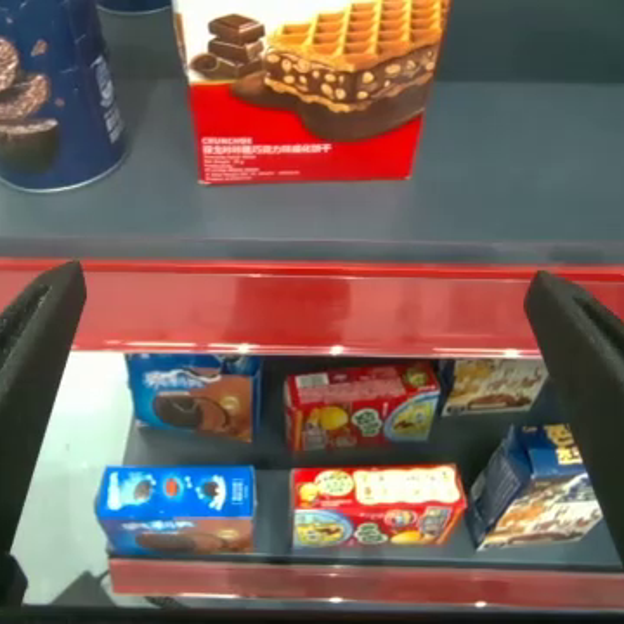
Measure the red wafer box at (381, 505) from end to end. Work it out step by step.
Real size ~ 15.0 cm
Edge pixels: (292, 507), (465, 504)
Size in the image = sqrt((465 - 292)**2 + (507 - 504)**2) = 173 px
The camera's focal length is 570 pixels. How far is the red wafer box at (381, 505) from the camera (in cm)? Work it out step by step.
Distance = focal length * real size / size in the image = 570 * 15.0 / 173 = 49.4 cm
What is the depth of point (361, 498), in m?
0.50
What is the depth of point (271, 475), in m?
0.58
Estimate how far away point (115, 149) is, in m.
0.26
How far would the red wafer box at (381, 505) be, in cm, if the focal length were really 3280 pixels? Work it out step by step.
Distance = focal length * real size / size in the image = 3280 * 15.0 / 173 = 284.4 cm
